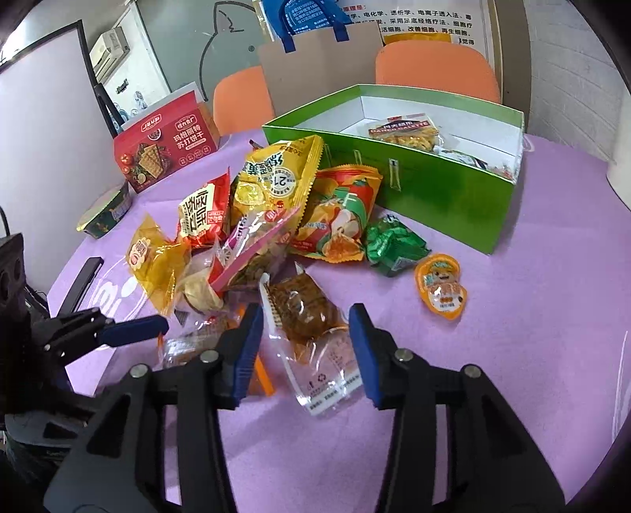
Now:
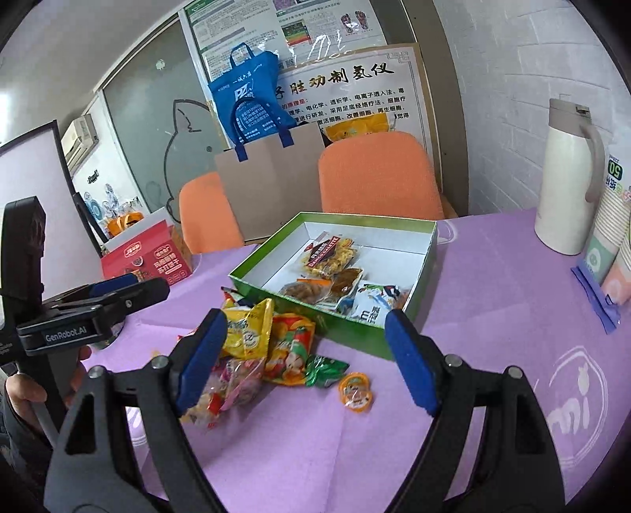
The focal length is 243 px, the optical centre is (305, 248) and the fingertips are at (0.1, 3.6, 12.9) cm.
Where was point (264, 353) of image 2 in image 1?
[300, 208]
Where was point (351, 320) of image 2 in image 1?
[447, 159]
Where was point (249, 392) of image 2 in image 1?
[266, 265]
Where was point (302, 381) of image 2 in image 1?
[357, 256]
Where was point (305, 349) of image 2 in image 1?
[364, 211]
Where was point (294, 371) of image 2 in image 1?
[345, 238]
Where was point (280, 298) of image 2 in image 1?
[333, 137]
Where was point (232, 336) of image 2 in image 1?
[255, 187]
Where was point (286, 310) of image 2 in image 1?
[338, 162]
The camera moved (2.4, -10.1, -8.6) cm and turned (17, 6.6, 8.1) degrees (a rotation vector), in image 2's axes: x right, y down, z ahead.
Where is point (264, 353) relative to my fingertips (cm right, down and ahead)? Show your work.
In image 1: (300, 208)
Lens distortion: too large to triangulate
Estimated depth ~ 27.2 cm
Right of the camera ~ -4.9 cm
Down from the camera ~ 12.8 cm
Offset = (right, down, depth) - fingertips = (-4.9, 12.8, 27.2) - (0.1, 3.6, 12.9) = (-5.0, 9.2, 14.3) cm
Would closing now pinch that exact spot? no
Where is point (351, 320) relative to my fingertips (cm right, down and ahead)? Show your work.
In image 1: (447, 159)
Lens distortion: too large to triangulate
Estimated depth ~ 24.1 cm
Right of the camera ~ 4.8 cm
Down from the camera ~ 7.5 cm
Offset = (right, down, depth) - fingertips = (4.8, 7.5, 24.1) - (0.1, 3.6, 12.9) = (4.7, 3.9, 11.2) cm
Would closing now pinch that exact spot? no
